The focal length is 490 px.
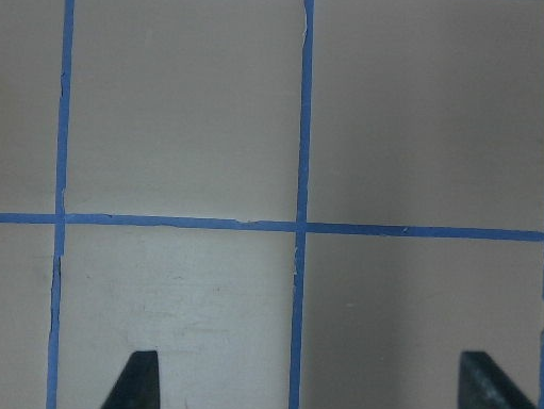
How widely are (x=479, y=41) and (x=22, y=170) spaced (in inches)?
18.47

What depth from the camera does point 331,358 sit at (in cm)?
48.9

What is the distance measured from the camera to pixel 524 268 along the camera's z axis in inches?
19.02

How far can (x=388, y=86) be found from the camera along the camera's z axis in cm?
48.2

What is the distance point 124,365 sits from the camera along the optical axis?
0.493 m

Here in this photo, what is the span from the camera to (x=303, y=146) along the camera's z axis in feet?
1.590

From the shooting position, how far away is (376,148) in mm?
483

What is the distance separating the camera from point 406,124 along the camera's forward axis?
18.98 inches

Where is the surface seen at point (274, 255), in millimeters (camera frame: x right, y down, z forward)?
(2, 50, 488)

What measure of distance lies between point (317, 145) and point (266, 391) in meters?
0.246

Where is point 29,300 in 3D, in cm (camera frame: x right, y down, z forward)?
(-24.2, 9.6, 49.3)

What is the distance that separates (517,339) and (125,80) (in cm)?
46.1

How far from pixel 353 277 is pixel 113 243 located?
9.44 inches

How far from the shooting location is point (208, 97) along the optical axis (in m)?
0.485

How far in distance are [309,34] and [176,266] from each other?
0.264 m

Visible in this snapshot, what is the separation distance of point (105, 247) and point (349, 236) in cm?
24.1

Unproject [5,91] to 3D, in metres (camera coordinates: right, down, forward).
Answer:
(-0.267, -0.114, 0.488)

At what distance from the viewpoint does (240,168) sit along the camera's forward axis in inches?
19.14
